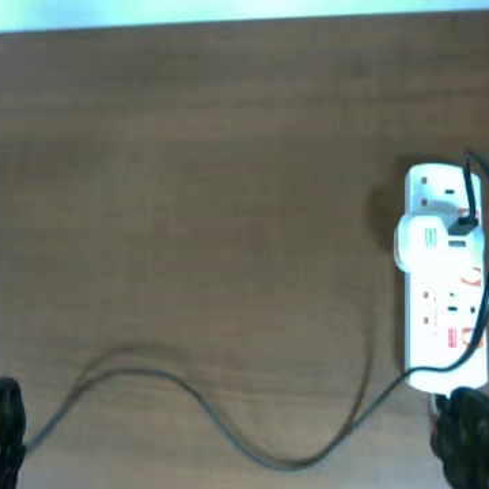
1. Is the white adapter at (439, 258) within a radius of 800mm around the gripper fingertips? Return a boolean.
true
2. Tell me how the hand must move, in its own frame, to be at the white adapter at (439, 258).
right by 166mm, down by 93mm and forward by 258mm
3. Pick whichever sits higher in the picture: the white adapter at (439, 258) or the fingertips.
the white adapter at (439, 258)
